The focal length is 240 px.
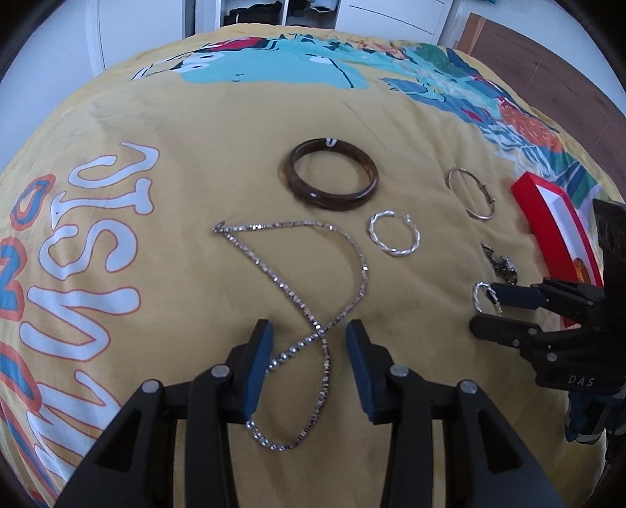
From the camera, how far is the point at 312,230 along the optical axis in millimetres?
148

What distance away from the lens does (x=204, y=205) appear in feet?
0.472

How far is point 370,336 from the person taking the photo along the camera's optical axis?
0.119 metres

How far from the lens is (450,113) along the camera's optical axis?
312mm

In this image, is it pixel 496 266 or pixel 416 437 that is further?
pixel 496 266

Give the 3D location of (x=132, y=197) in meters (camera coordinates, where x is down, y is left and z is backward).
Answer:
(-0.049, 0.131, -0.137)

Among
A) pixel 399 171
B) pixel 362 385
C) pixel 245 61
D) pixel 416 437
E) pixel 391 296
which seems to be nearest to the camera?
pixel 416 437

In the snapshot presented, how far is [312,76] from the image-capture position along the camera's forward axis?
28.8cm

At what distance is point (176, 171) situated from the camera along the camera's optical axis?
15.6 cm

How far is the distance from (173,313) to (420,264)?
15.1 cm

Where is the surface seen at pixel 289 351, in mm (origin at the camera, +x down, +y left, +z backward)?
(41, 10, -108)

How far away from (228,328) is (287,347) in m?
0.030

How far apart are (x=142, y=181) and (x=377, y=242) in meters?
0.182

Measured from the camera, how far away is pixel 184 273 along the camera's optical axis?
4.64 inches

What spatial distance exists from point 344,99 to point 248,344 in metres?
0.296

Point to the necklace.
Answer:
(313, 312)

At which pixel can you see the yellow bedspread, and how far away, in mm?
(195,147), 172 mm

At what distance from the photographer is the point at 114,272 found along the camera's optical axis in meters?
0.108

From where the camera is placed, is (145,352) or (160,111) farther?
(160,111)
